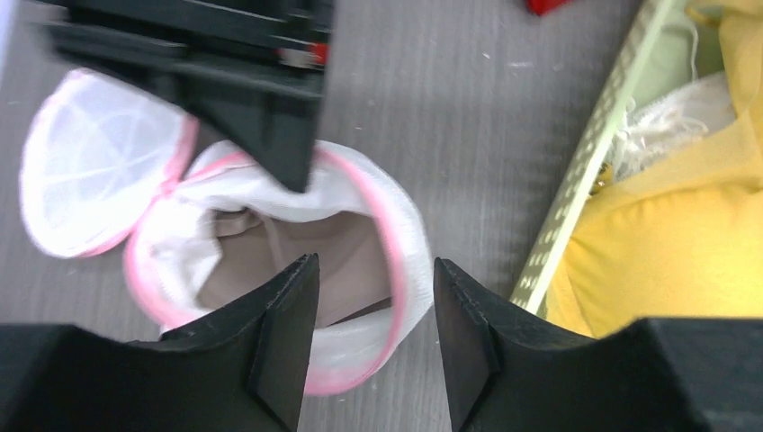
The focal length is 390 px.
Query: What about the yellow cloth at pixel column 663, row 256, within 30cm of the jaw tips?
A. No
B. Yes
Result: B
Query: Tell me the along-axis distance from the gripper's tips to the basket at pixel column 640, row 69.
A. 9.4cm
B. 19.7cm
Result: A
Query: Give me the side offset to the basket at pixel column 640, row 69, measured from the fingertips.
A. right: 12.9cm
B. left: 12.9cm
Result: A
